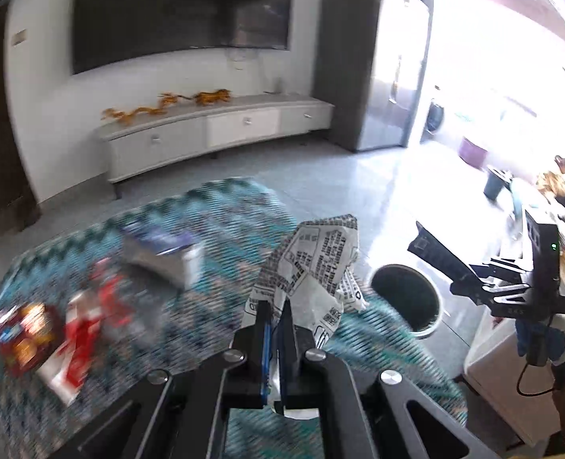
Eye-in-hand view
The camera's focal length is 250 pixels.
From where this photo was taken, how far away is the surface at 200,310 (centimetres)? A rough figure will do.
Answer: approx. 28 centimeters
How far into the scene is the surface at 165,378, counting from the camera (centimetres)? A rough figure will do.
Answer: approx. 6 centimeters
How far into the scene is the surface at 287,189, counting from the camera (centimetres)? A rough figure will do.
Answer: approx. 141 centimeters
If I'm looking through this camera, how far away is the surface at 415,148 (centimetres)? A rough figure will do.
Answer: approx. 258 centimeters
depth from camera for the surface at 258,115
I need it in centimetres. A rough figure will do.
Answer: approx. 156 centimeters
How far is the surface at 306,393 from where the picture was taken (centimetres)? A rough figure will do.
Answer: approx. 6 centimeters
